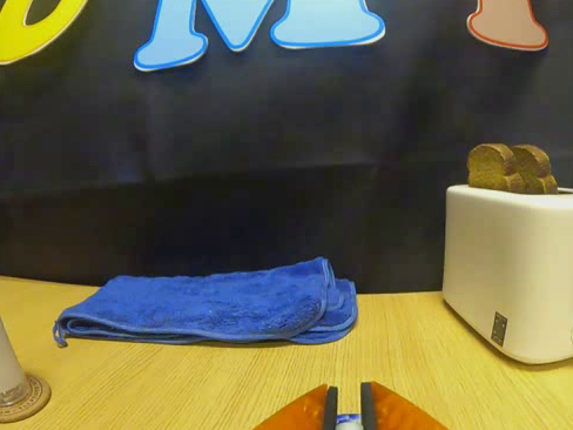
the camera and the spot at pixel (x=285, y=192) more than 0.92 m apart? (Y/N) N
